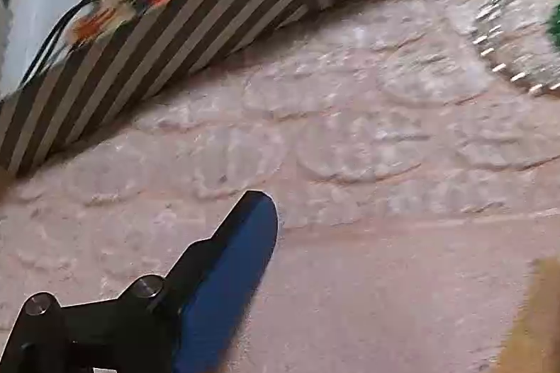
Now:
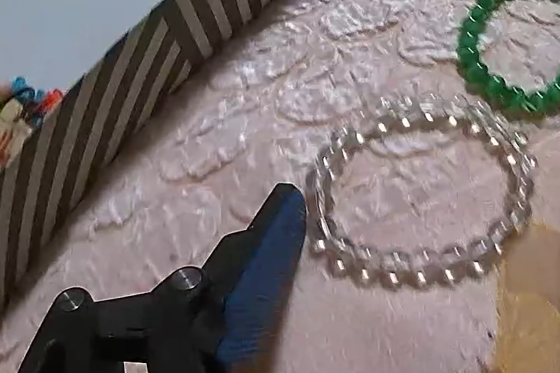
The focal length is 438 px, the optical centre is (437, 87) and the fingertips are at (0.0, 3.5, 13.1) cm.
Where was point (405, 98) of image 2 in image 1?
[500, 111]
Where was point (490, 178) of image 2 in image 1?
[550, 216]
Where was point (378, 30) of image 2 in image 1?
[496, 38]
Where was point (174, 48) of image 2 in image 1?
out of view
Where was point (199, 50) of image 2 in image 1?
out of view
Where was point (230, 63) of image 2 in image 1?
[344, 20]
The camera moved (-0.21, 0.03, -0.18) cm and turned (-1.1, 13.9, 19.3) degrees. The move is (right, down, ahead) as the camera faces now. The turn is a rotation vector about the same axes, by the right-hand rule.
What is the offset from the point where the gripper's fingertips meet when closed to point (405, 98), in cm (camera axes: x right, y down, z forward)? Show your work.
Same point in image 1: (500, 111)
Lens distortion: small
With the camera's turn undone = (500, 111) rotated by (1.1, -13.9, -19.3) degrees = (398, 98)
Shift in x = 398 - 405 = -7 px, too small to triangulate
Depth ≈ 14.4 cm
Right of the camera = (x - centre x) × depth / focal length = (405 - 437) × 14.4 / 438 = -1.1 cm
Down from the camera = (y - centre y) × depth / focal length = (98 - 87) × 14.4 / 438 = 0.4 cm
Offset = (right, down, depth) - fingertips = (-1.1, 0.4, 14.4) - (0.0, 3.5, 13.1) = (-1.1, -3.1, 1.3) cm
Between the fingers? no
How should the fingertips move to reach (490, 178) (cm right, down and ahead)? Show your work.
Same point in image 1: (550, 216)
Lens distortion: too large to triangulate
Depth ≈ 12.7 cm
Right of the camera = (x - centre x) × depth / focal length = (490 - 437) × 12.7 / 438 = 1.5 cm
Down from the camera = (y - centre y) × depth / focal length = (178 - 87) × 12.7 / 438 = 2.6 cm
Offset = (right, down, depth) - fingertips = (1.5, 2.6, 12.7) - (0.0, 3.5, 13.1) = (1.5, -0.9, -0.4) cm
Between the fingers? yes
